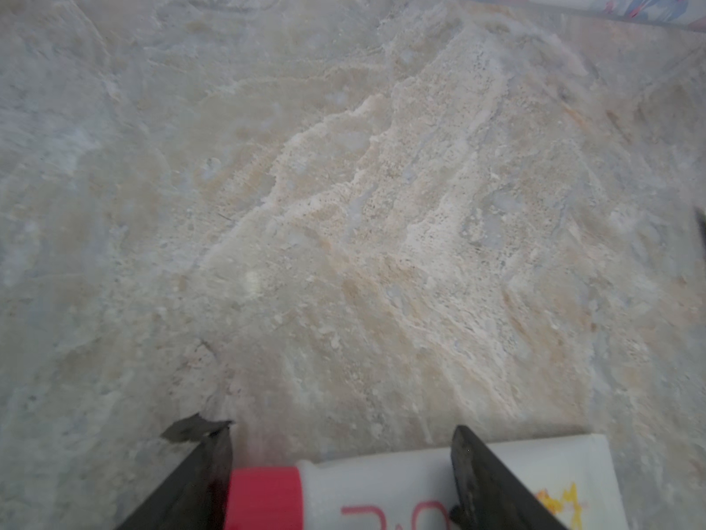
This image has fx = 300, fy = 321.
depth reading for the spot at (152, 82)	130 millimetres
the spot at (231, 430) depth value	97 millimetres
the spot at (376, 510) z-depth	80 millimetres
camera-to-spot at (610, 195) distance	198 millimetres
